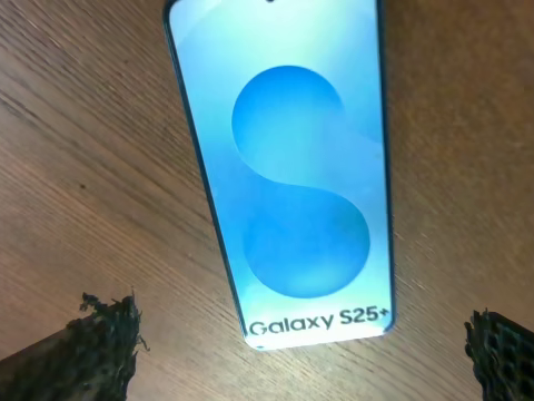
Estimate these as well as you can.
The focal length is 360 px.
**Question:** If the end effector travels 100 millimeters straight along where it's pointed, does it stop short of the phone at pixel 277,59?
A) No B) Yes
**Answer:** A)

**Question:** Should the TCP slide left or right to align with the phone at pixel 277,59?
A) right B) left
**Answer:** B)

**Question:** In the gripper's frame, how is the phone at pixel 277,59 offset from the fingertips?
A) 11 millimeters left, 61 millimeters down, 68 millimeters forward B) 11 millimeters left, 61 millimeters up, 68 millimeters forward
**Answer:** B)

